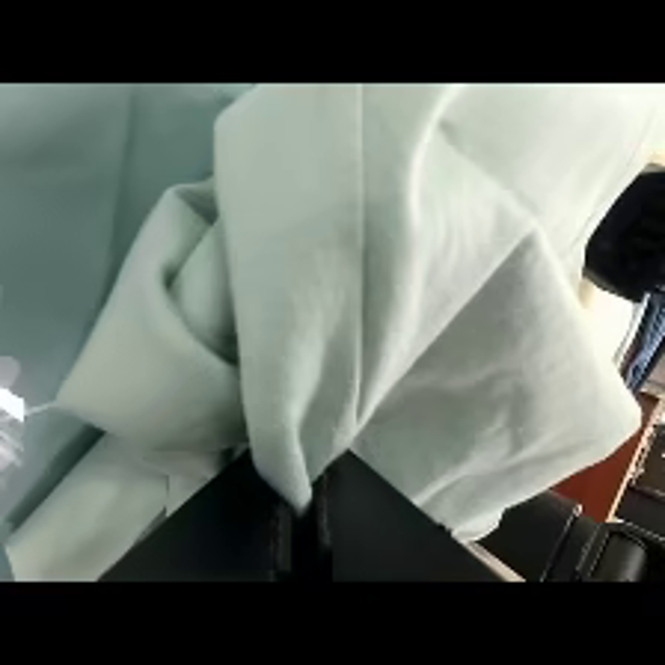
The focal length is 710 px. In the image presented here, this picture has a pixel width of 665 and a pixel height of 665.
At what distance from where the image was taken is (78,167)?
0.153 m

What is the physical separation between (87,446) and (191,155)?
3.12 inches

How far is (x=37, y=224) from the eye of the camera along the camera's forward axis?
0.490 ft

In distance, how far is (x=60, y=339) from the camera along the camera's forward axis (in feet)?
0.545

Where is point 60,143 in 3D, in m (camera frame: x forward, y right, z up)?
(0.147, -0.052, 0.041)

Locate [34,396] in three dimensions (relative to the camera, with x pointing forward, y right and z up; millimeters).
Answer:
(166, -64, -12)

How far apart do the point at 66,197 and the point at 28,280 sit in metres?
0.020

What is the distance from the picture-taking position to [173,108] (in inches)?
6.66

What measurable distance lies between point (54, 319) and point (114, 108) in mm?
49

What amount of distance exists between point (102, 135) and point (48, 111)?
0.049 feet

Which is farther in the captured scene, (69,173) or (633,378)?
(633,378)

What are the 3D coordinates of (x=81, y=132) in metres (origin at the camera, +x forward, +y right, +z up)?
(0.151, -0.048, 0.045)

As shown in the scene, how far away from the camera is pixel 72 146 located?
0.150 m

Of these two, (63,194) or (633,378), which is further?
(633,378)

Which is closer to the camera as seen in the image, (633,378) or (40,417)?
(40,417)

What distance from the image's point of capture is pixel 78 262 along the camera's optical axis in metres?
0.163

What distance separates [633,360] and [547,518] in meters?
0.640

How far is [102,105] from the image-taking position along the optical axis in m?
0.153

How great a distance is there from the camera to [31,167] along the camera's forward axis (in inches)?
5.66

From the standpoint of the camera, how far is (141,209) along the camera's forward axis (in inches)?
6.79
